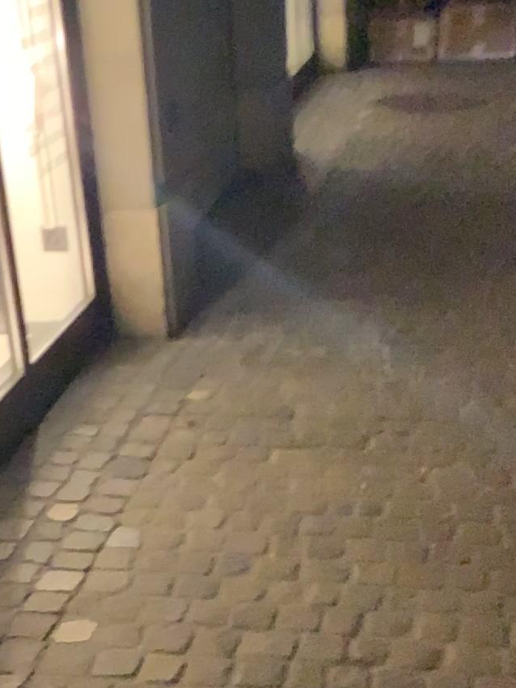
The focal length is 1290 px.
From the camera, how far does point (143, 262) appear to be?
419 cm

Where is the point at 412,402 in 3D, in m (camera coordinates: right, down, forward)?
(0.43, 0.17, 3.64)

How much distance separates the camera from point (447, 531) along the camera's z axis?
2.91 meters

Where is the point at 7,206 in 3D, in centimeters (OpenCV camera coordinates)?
(-67, -36, 351)

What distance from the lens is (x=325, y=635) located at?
2525 millimetres

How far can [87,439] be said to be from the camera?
136 inches

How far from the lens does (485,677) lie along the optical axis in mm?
2369

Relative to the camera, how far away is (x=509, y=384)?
12.2ft

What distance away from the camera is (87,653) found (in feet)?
8.15

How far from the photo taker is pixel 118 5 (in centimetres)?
397

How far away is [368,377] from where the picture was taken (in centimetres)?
383

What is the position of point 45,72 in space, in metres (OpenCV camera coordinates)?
(-0.67, -0.85, 4.17)
